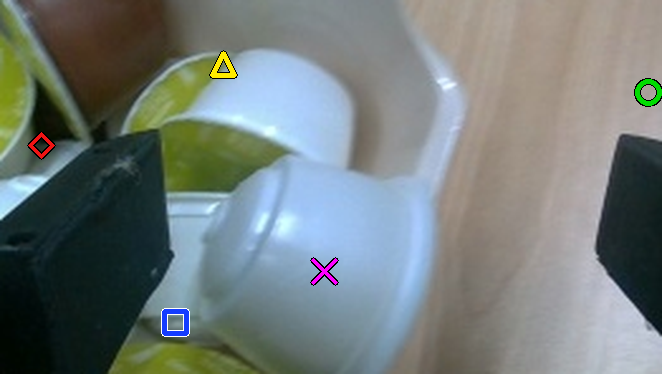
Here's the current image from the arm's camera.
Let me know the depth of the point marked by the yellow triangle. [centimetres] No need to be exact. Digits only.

15

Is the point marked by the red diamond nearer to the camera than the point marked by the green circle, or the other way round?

point marked by the red diamond

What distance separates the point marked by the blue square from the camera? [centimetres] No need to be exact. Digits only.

12

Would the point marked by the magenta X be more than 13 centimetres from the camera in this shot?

no

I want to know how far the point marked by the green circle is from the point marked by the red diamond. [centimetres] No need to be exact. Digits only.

18

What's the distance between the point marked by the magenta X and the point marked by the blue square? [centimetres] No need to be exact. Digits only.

4

